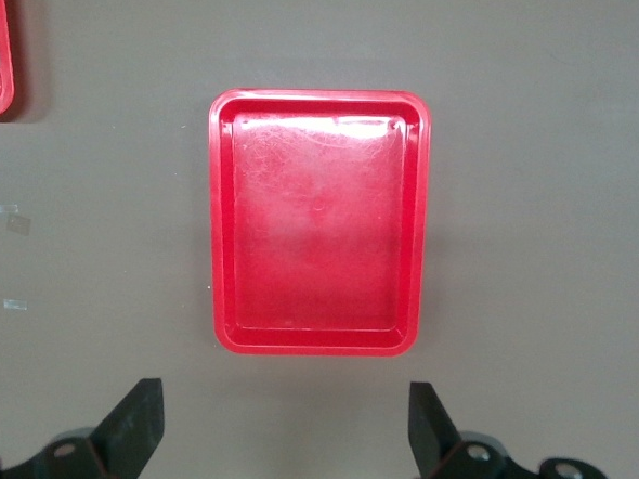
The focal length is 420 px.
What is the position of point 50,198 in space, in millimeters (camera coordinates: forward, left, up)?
(541, 351, 53)

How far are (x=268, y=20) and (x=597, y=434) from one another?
2.369 feet

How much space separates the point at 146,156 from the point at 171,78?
0.334 ft

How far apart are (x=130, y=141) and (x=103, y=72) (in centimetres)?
8.9

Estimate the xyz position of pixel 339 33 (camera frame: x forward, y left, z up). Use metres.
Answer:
(0.505, -0.024, 0.250)

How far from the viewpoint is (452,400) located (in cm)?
59.2

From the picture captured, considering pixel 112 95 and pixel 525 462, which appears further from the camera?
pixel 525 462

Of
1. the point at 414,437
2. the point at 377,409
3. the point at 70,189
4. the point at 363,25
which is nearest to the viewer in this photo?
the point at 414,437

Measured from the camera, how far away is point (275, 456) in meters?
0.61

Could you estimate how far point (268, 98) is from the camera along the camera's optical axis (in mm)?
493

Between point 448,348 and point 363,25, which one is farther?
point 448,348

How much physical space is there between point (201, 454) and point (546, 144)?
0.64 meters

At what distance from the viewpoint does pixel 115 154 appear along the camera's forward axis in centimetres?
53.1

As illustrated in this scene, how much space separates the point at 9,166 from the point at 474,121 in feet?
1.96

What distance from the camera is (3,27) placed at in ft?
1.56

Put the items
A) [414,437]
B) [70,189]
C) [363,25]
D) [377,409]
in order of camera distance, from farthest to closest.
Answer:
[377,409], [70,189], [363,25], [414,437]

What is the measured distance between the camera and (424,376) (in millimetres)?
585

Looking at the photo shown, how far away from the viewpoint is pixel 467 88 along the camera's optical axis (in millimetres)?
516

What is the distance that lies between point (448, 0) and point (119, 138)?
43.9 centimetres

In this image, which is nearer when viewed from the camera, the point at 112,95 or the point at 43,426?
the point at 112,95

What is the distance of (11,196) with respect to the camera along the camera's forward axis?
540 millimetres

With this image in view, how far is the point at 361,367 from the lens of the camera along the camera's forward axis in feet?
1.91

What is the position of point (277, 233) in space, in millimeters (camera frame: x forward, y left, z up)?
(548, 54, 8)
